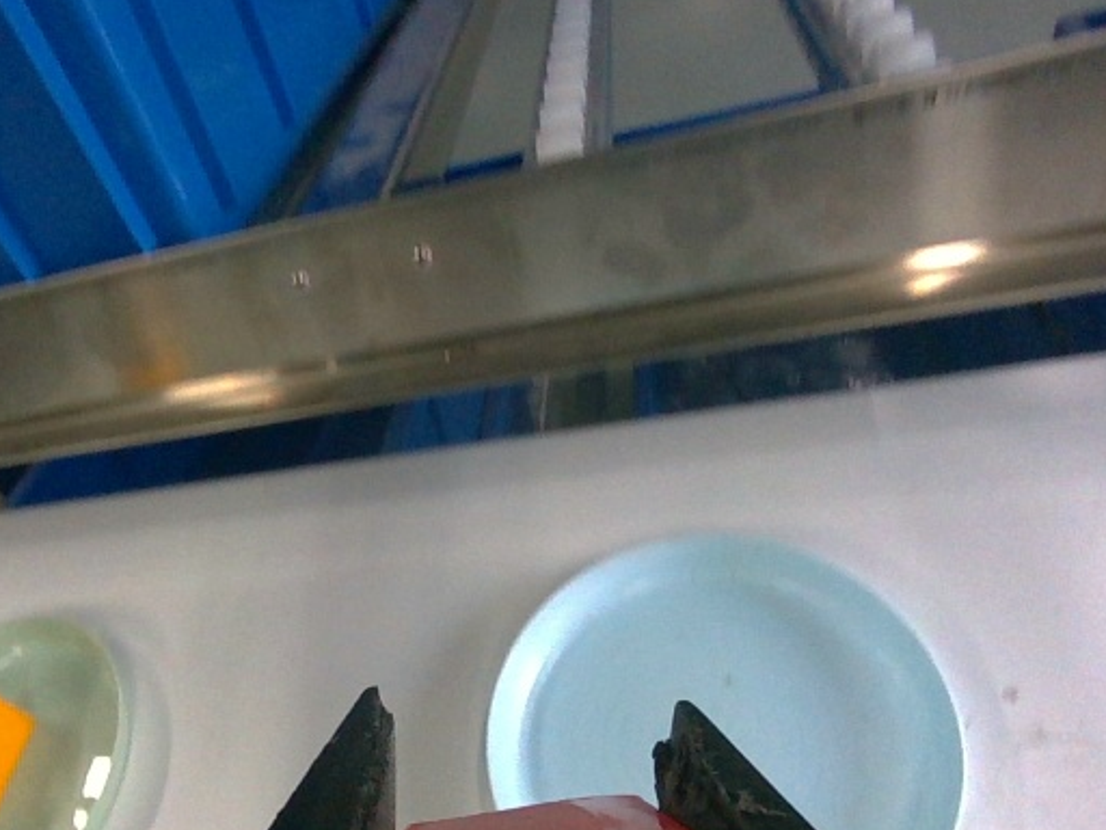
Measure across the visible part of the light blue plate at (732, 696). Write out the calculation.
Real size ≈ 17.9 cm
Edge pixels: (518, 642), (961, 755)
Size in the image = √((961 − 518)² + (755 − 642)²) = 457 px
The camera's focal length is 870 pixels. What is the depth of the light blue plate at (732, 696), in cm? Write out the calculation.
Distance = focal length × real size / size in the image = 870 × 17.9 / 457 = 34.1 cm
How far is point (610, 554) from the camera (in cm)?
43.0
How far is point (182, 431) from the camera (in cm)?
45.7
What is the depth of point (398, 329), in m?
0.389
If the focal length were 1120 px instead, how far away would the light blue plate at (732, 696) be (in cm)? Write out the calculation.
Distance = focal length × real size / size in the image = 1120 × 17.9 / 457 = 43.9 cm
